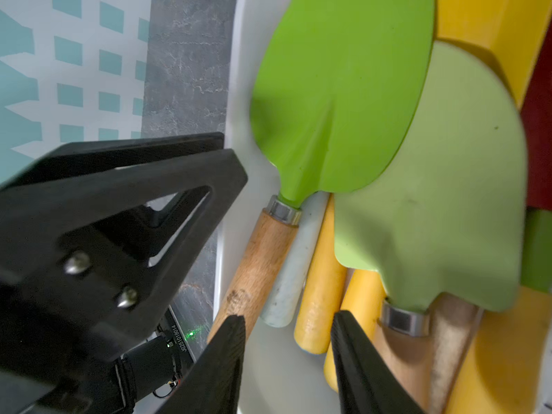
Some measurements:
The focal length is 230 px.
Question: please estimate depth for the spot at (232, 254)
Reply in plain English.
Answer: That's 13.6 centimetres.

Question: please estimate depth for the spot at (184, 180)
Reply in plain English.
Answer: That's 9.6 centimetres.

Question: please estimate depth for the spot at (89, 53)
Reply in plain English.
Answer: That's 36.9 centimetres.

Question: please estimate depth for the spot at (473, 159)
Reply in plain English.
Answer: That's 8.1 centimetres.

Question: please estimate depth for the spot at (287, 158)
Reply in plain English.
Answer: That's 12.3 centimetres.

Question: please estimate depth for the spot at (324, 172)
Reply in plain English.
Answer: That's 12.2 centimetres.

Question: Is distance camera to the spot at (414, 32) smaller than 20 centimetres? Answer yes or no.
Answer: yes

